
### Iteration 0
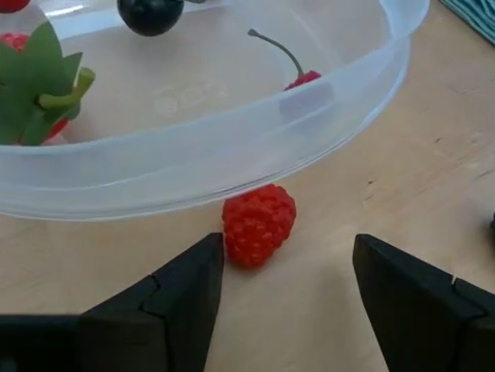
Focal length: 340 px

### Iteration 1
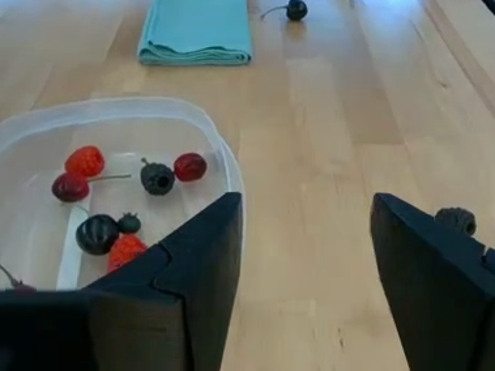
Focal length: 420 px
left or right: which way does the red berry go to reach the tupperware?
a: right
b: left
b

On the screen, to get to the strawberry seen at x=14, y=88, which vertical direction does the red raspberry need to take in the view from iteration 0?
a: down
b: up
b

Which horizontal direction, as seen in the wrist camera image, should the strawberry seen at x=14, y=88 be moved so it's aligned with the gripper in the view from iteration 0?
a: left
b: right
b

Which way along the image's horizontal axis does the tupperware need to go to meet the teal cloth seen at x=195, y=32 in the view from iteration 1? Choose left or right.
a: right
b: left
a

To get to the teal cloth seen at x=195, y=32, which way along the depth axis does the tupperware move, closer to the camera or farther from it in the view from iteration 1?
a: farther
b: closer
a

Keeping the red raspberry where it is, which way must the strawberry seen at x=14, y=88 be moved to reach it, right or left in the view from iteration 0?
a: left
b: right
b

